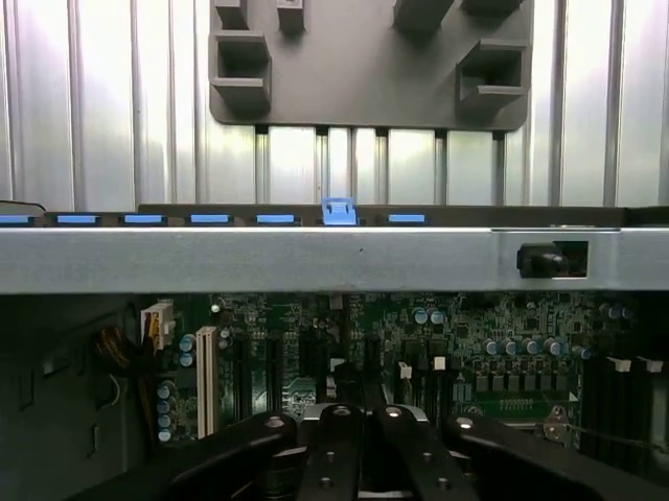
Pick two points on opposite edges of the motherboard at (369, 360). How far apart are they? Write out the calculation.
Physical size ≈ 29.1 cm
Opposite edges: (159, 371), (612, 348)
Apparent size = √((612 - 159)² + (371 - 348)²) = 454 px
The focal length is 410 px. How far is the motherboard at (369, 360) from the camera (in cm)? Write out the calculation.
Depth = focal length × physical size / apparent size = 410 × 29.1 / 454 = 26.3 cm
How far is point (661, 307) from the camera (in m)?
0.261
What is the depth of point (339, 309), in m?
0.259
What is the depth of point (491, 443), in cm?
9.2
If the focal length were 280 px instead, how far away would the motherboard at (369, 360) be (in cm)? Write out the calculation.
Depth = focal length × physical size / apparent size = 280 × 29.1 / 454 = 17.9 cm
